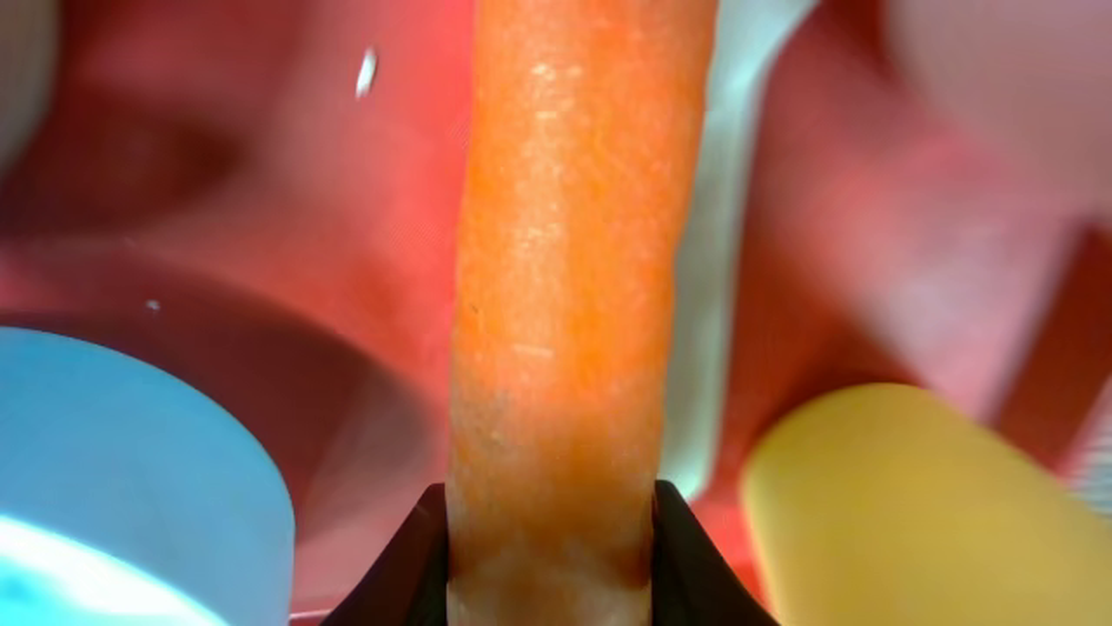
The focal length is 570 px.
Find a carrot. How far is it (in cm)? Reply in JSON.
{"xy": [588, 63], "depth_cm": 6.4}
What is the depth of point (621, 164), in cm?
6.7
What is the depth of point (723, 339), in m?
0.121
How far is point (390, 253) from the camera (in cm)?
10.5
